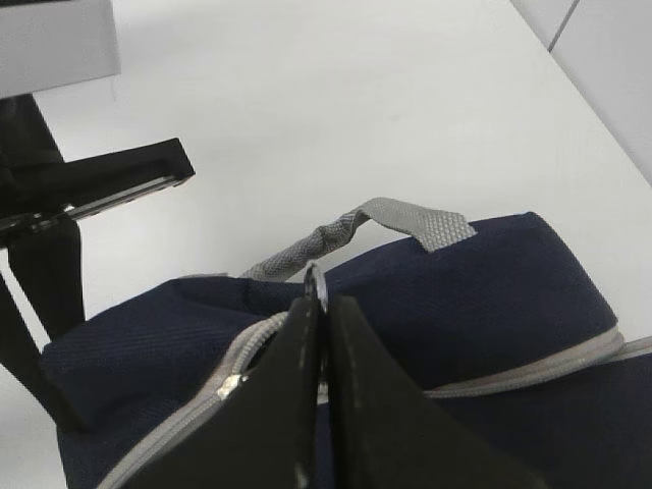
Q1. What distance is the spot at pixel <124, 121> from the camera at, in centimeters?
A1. 47.4 centimeters.

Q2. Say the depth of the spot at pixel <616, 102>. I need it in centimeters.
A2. It's 46.2 centimeters away.

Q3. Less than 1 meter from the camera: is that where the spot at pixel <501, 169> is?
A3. yes

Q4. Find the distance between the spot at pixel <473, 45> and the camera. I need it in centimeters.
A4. Looks like 52.6 centimeters.

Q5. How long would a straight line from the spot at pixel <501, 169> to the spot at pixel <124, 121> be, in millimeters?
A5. Looks like 351 millimeters.

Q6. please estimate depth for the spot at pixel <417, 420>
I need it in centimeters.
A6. Roughly 7.0 centimeters from the viewpoint.

